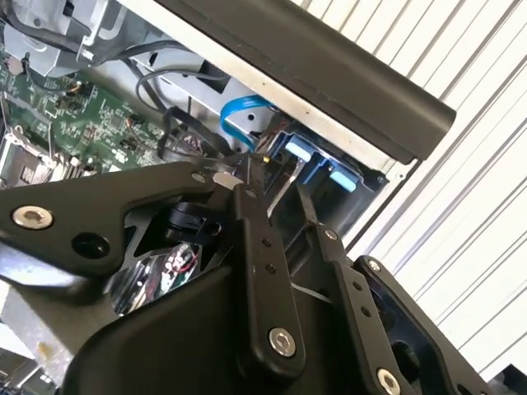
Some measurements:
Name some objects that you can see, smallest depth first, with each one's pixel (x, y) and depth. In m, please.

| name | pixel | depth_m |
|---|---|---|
| blue ribbon cable | [234, 106] | 0.189 |
| black cable | [132, 52] | 0.232 |
| black cable | [62, 42] | 0.249 |
| black cable | [160, 72] | 0.249 |
| black cable | [25, 61] | 0.272 |
| black cable | [218, 142] | 0.336 |
| green circuit board | [91, 125] | 0.361 |

